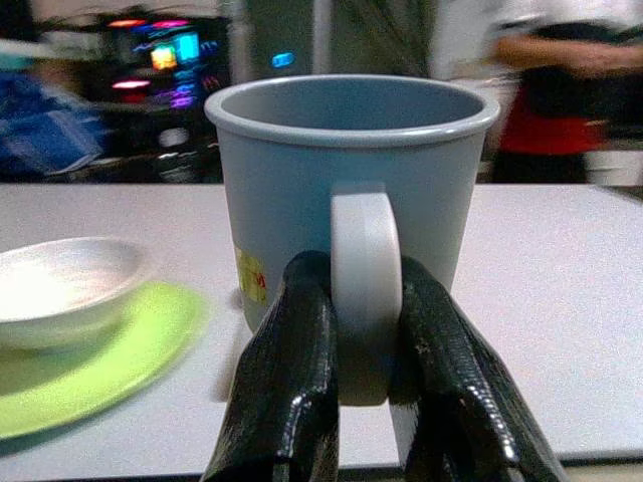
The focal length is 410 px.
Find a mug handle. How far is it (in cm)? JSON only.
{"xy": [365, 243], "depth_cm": 7.2}
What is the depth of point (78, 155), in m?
0.959
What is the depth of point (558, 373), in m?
0.321
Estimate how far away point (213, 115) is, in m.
0.109
